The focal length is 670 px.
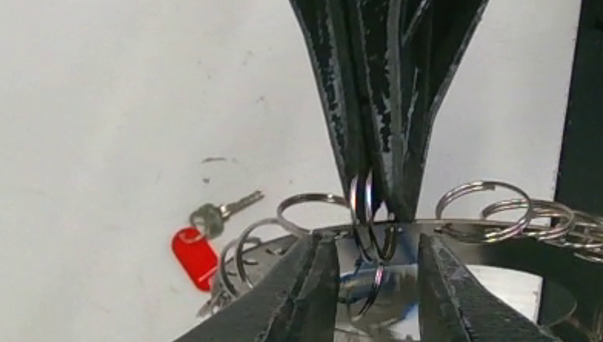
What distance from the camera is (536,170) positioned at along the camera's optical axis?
425 mm

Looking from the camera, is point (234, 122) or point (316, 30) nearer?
point (316, 30)

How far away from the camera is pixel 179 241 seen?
1.494ft

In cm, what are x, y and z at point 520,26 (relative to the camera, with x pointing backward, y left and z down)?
(-47.2, -16.0, -10.5)

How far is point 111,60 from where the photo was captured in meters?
0.537

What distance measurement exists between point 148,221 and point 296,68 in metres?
0.150

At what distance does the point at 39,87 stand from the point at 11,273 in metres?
0.149

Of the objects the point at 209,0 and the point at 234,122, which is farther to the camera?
the point at 209,0

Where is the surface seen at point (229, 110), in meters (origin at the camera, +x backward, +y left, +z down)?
(-0.495, 0.050, -0.044)

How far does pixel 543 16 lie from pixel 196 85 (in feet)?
0.859

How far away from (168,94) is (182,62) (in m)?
0.029

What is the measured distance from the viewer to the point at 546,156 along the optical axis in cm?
42.7

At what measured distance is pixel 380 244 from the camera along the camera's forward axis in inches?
5.71

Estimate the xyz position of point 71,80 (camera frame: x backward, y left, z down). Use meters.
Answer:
(-0.537, 0.175, -0.069)

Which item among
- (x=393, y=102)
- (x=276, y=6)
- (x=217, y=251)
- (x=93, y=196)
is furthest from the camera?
(x=276, y=6)

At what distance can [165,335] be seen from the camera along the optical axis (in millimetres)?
434

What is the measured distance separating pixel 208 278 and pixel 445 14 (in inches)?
12.24

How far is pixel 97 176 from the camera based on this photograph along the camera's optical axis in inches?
19.50

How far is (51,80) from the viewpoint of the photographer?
0.540 m

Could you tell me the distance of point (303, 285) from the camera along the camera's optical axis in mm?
112

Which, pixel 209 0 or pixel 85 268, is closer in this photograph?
pixel 85 268

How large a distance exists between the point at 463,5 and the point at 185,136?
1.151 feet

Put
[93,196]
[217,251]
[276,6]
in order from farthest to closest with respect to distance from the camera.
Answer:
[276,6], [93,196], [217,251]
